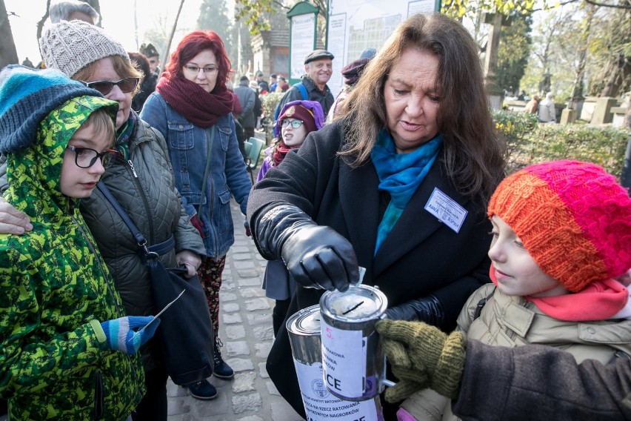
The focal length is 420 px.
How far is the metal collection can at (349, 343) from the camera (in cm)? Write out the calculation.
Edge pixels: (352, 285), (357, 401)
True size ≈ 29.5 cm
Size in pixels = √((357 − 352)² + (401 − 285)²) = 116 px
Distance from the camera = focal length × true size ÷ size in pixels = 420 × 29.5 ÷ 116 = 106.8 cm
